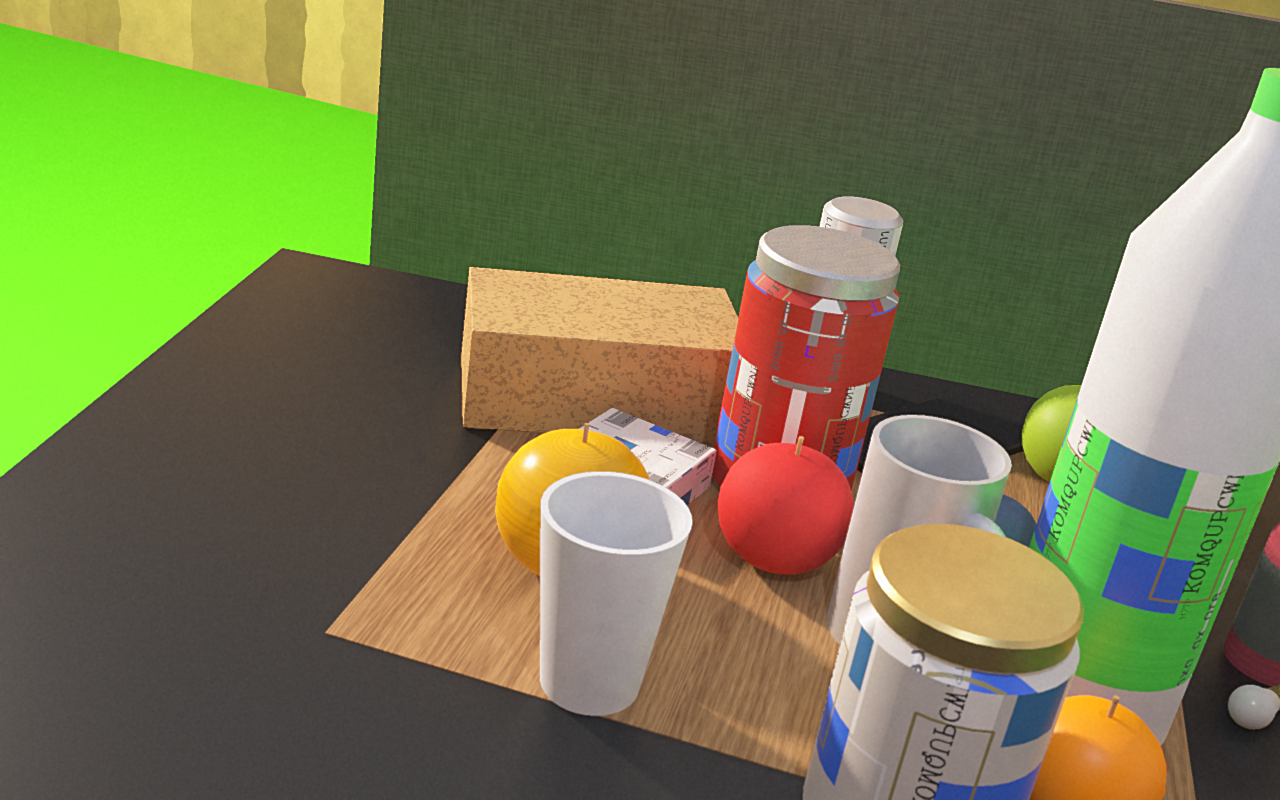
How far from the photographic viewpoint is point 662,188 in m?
1.226

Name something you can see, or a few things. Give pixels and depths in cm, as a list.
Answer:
- jar (808, 346): 73.1 cm

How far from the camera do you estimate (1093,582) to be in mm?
601

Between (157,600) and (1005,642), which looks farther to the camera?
(157,600)

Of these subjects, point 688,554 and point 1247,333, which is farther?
point 688,554

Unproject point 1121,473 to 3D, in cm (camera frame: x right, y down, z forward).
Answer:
(20.6, 3.1, 57.9)

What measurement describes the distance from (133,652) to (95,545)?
8.9 centimetres

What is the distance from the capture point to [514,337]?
2.633ft

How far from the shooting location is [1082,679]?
0.619 metres

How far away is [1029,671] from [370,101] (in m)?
3.491

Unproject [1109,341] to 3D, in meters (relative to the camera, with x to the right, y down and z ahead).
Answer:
(0.202, -0.025, 0.580)

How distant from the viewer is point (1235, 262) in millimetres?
532

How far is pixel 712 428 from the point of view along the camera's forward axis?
0.849m

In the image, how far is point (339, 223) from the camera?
2974 millimetres

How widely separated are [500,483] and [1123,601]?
0.301 metres

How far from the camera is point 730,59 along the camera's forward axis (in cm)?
116.7

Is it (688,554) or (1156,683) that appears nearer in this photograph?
(1156,683)

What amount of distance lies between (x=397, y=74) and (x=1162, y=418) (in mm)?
847
